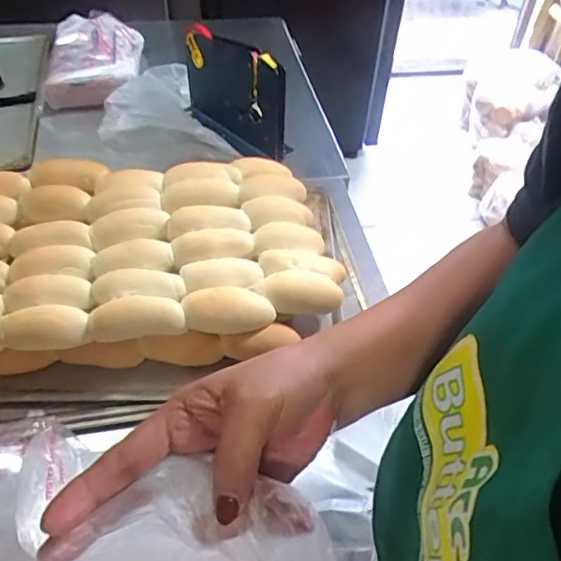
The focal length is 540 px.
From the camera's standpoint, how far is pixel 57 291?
0.523 metres

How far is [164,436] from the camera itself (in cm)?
27.5

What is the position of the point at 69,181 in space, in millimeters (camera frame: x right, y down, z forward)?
(-244, -114, 624)

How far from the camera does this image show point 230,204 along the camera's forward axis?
62.3 centimetres

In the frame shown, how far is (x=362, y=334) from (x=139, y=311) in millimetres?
265

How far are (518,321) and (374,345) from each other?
0.336 feet

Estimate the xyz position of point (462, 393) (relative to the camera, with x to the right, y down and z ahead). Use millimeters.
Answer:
(86, 54, 258)

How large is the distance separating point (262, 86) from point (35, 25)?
55.8 centimetres

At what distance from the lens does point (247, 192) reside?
63.8 cm

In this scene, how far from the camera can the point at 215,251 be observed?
57.0 centimetres

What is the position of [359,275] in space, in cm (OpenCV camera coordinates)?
(9.4, -0.6, 64.8)

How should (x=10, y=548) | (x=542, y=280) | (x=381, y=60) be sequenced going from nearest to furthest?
(x=542, y=280), (x=10, y=548), (x=381, y=60)

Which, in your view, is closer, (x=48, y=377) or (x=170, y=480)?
(x=170, y=480)

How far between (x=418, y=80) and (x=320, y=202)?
171.7cm

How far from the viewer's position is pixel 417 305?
345mm

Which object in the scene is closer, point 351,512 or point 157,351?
point 351,512

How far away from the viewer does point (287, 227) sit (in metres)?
0.609

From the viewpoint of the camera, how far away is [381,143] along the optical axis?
218.7 cm

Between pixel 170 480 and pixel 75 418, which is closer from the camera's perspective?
pixel 170 480

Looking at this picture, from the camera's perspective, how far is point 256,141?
2.753 ft

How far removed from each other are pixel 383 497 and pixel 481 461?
12.6cm

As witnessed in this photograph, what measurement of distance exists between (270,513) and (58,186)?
0.485 m

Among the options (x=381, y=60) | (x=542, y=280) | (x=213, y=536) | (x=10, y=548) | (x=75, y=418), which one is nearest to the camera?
(x=542, y=280)
